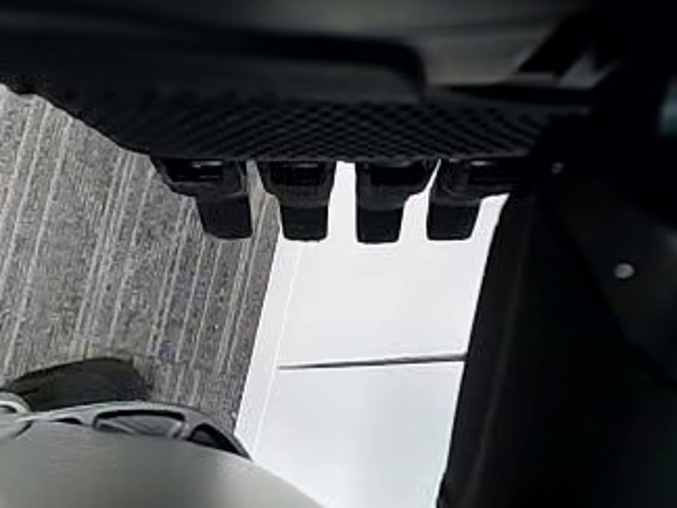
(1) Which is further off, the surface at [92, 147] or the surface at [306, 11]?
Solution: surface at [92, 147]
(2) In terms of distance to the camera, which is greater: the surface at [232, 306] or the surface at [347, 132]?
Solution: surface at [232, 306]
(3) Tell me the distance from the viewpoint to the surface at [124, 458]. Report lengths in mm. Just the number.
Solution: 90
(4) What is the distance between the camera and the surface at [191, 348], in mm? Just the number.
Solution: 609
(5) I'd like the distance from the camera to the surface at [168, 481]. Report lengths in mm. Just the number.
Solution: 81
